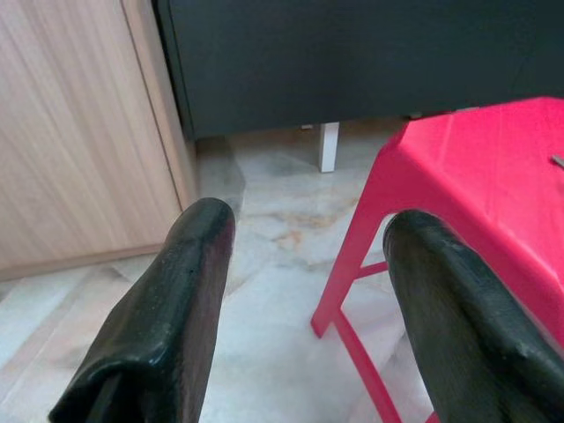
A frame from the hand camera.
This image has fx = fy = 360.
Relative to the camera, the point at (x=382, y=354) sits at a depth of 65 centimetres.
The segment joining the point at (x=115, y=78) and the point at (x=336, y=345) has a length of 57 centimetres.
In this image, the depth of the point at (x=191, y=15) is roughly 61 centimetres.
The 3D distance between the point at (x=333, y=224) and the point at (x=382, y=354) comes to 34 centimetres.
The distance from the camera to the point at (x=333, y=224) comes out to 89 centimetres.
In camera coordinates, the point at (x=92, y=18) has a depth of 45 centimetres.
